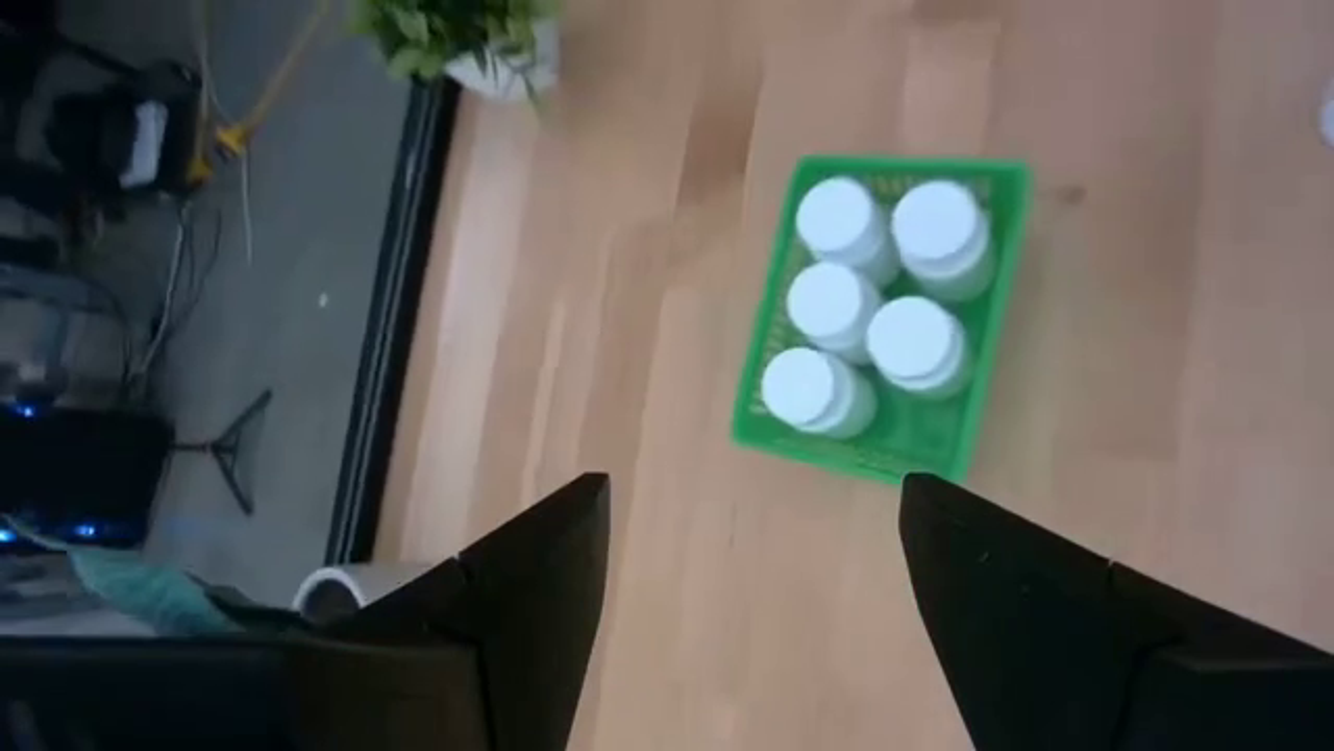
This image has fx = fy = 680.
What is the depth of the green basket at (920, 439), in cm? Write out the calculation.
Physical size ≈ 11.4 cm
Edge pixels: (768, 279), (999, 334)
Size in pixels = sqrt((999 - 768)^2 + (334 - 279)^2) = 237 px
Depth = focal length * physical size / size in pixels = 680 * 11.4 / 237 = 32.7 cm
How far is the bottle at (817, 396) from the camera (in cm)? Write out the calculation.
Physical size ≈ 3.7 cm
Edge pixels: (806, 432), (831, 357)
Size in pixels = sqrt((831 - 806)^2 + (432 - 357)^2) = 79 px
Depth = focal length * physical size / size in pixels = 680 * 3.7 / 79 = 31.8 cm
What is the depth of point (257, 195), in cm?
265.6
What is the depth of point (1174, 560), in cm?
29.1
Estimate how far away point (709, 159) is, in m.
0.45
